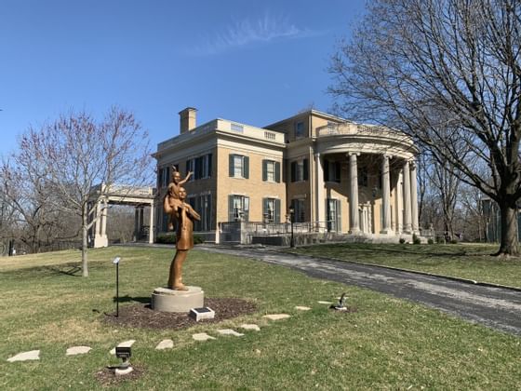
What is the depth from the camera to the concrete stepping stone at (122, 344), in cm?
619.7
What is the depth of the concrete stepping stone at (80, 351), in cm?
598.8
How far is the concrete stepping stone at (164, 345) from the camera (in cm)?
617.6
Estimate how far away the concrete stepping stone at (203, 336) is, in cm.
657.0
